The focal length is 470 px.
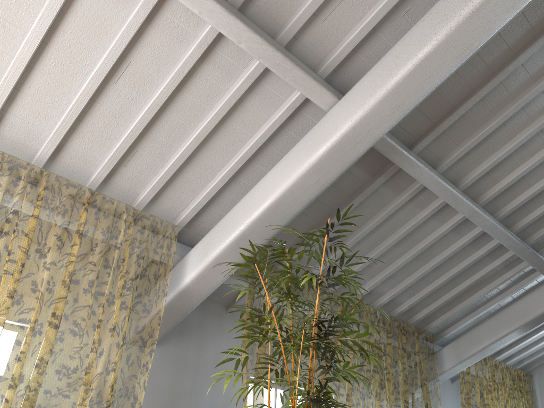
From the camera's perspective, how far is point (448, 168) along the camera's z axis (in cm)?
461

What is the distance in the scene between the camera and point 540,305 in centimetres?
600

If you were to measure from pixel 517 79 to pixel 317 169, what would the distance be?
6.66ft

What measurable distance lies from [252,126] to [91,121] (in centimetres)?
121

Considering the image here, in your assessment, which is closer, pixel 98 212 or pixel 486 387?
pixel 98 212

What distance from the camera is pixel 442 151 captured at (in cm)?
443

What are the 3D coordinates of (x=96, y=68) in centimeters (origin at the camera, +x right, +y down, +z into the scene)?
(-117, -90, 313)

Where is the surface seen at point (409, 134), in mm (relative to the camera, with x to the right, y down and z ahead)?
(1228, -622, 4198)

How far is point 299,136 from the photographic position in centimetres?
395

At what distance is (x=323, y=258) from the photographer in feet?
11.1

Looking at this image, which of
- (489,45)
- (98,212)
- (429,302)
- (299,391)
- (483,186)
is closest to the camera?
(299,391)

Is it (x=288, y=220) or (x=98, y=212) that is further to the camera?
(x=98, y=212)

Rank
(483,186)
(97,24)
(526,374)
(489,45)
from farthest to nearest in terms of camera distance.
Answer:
(526,374) > (483,186) > (489,45) > (97,24)

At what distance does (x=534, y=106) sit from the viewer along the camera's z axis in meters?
4.29

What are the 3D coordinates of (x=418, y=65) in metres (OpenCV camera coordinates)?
(0.95, -0.90, 3.04)

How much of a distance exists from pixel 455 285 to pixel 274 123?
12.5 ft

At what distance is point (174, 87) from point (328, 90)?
110 centimetres

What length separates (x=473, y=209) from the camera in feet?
15.5

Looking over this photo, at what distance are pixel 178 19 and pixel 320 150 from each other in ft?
4.25

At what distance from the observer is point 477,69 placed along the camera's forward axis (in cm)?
388

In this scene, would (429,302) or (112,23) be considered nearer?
(112,23)

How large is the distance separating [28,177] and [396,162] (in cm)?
782

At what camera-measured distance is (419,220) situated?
16.3 feet
